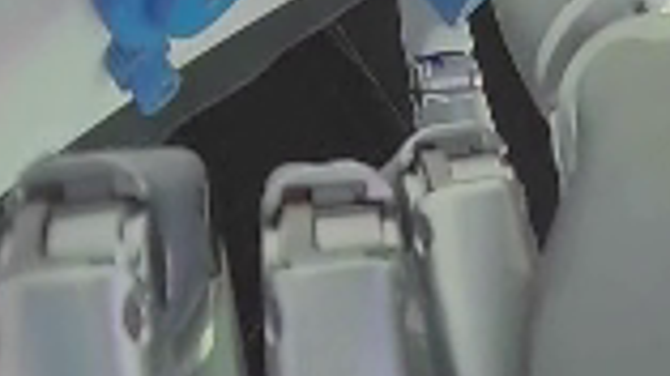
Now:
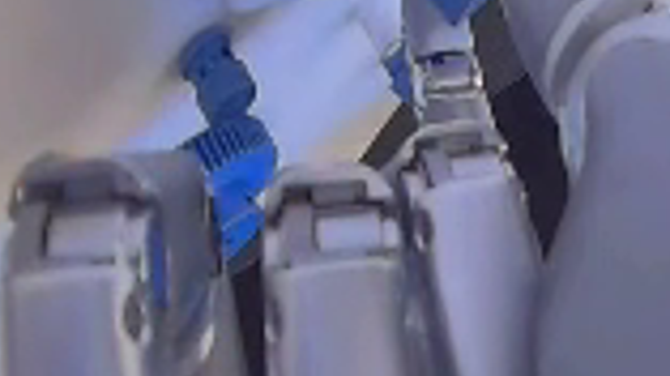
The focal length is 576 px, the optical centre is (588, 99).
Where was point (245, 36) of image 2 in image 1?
out of view
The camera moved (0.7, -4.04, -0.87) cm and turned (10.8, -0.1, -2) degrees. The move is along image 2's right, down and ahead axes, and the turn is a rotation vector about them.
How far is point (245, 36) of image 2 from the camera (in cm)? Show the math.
Match in image 1: out of view, so can't triangulate
Estimated depth ≈ 13.1 cm
